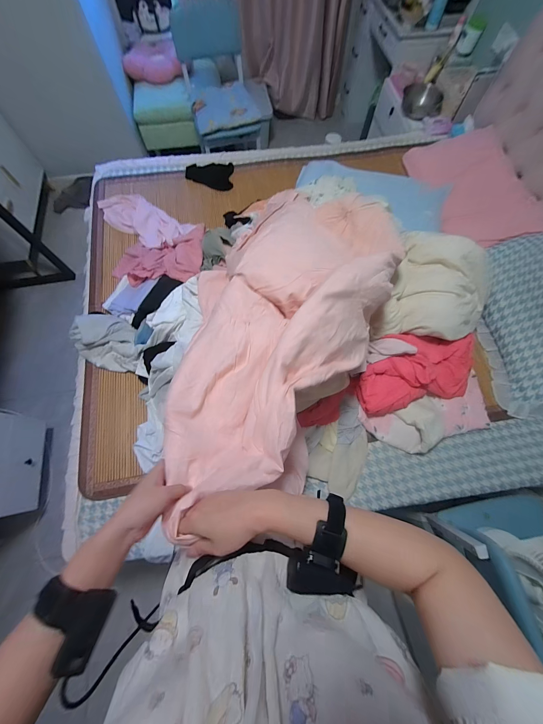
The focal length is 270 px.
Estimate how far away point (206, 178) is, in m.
1.377
